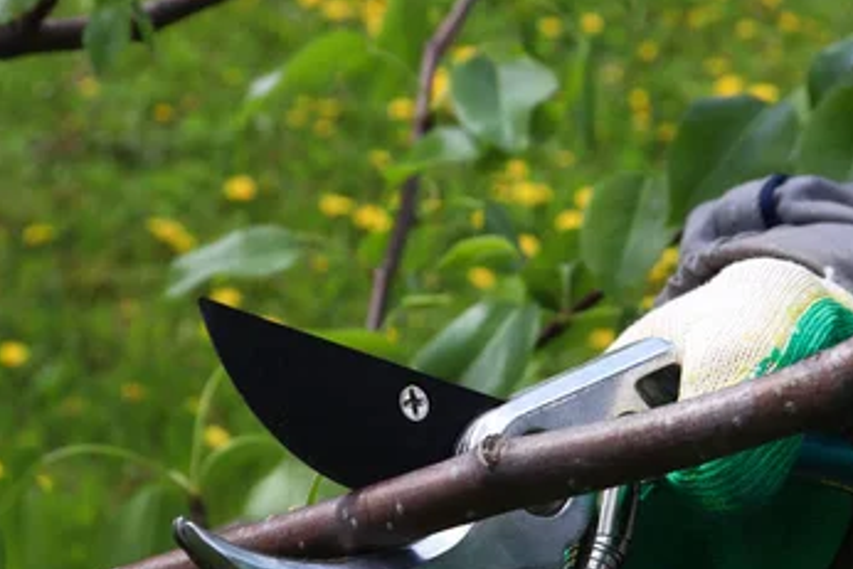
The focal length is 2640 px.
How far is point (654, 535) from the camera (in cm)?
53.2
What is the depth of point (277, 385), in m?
0.457
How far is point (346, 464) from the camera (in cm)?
46.6
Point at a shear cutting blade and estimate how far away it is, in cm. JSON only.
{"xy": [338, 400], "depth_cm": 46.3}
